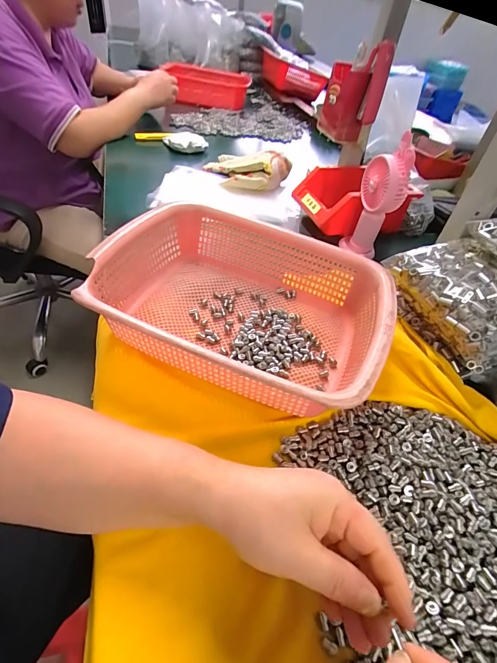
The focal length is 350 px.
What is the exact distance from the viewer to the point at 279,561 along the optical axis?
0.18 meters

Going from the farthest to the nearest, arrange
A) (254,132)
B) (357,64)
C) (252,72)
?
1. (252,72)
2. (254,132)
3. (357,64)

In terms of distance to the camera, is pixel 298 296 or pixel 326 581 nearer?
pixel 326 581

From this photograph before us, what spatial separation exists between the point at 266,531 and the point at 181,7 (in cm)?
162.4

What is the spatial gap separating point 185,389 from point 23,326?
119.7cm

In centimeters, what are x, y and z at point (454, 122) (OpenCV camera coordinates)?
(48.4, -49.0, 81.6)

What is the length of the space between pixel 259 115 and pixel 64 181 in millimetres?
624

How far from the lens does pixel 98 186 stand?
1047 millimetres

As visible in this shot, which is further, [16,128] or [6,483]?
[16,128]

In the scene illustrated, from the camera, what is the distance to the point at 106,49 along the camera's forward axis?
1.71 meters

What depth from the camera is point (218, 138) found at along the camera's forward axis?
3.122ft

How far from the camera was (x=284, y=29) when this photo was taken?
1.62 m

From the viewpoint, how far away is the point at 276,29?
63.59 inches

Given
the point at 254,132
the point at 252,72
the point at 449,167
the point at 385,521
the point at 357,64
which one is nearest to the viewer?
the point at 385,521

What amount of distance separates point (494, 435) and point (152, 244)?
0.42 meters

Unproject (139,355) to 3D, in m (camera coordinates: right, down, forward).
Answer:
(-0.111, 0.025, 0.353)

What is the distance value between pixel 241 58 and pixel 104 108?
0.91 meters

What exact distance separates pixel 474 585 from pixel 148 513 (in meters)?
0.23

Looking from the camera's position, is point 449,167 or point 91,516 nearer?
point 91,516

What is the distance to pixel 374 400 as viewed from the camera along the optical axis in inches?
13.92

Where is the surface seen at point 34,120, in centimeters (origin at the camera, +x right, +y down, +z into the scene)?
(-46.2, -45.5, 75.9)

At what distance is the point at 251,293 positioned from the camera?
1.457ft

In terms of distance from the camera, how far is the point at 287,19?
175.9 cm
